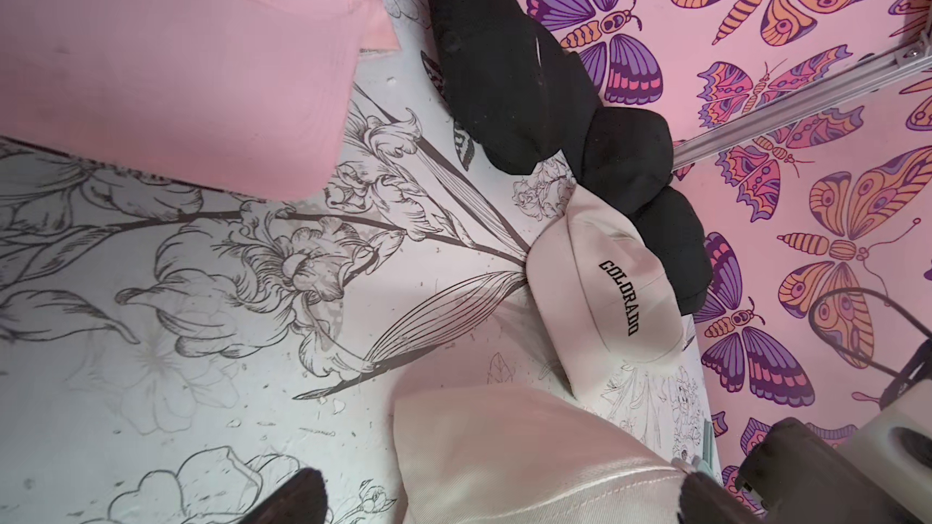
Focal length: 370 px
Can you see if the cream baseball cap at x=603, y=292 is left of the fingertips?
no

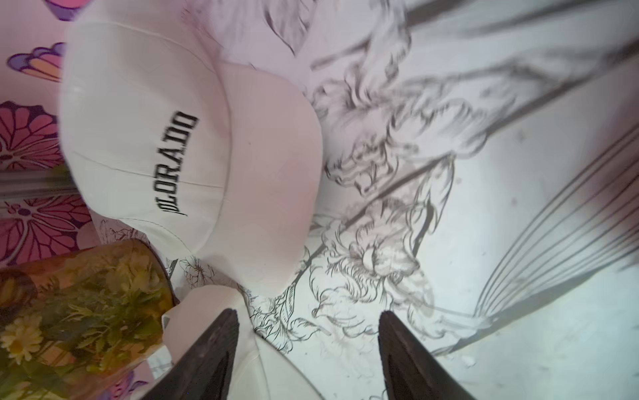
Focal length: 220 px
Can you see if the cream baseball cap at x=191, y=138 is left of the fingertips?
yes

